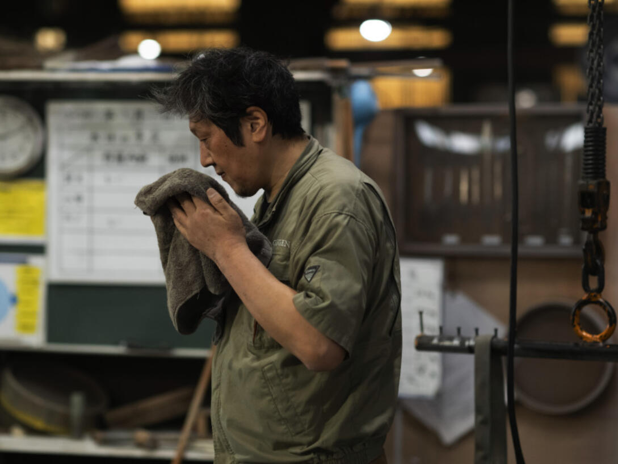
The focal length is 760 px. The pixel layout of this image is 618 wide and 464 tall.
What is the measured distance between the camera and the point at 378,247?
1.68 metres

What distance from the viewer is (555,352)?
1.89 metres

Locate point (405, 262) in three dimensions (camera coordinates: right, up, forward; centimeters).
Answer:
(48, -15, 383)

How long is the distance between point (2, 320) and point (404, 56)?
12.6 feet

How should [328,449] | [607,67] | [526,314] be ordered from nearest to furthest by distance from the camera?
[328,449] → [526,314] → [607,67]

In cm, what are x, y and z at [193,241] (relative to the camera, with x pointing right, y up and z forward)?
(-26, -2, 171)

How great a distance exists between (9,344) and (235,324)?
96.0 inches

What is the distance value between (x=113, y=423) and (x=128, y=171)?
1.32 m

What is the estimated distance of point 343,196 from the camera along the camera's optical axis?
1612 mm

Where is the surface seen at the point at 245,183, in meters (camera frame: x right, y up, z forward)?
(-0.15, 0.11, 1.78)

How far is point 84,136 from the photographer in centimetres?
378

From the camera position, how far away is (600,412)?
372 cm

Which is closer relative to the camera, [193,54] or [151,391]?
[193,54]

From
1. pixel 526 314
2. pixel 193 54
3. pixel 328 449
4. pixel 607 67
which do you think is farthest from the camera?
pixel 607 67

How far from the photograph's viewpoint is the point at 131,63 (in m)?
3.71

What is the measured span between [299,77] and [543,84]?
3.39 meters

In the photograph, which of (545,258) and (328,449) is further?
(545,258)

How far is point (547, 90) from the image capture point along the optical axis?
20.5 feet

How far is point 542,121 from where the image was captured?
374 cm

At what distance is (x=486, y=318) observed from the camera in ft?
12.5

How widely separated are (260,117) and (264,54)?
6.6 inches

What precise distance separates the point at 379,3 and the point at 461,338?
417 cm

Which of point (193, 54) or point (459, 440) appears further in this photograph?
point (459, 440)
